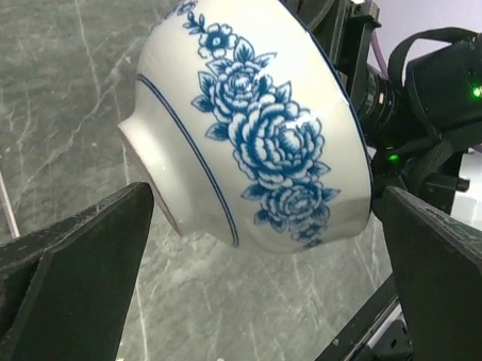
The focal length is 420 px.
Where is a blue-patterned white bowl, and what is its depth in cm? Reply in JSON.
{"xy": [242, 132], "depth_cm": 11.9}
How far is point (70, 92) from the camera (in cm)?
47.9
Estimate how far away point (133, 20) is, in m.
0.590
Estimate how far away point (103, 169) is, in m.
0.459
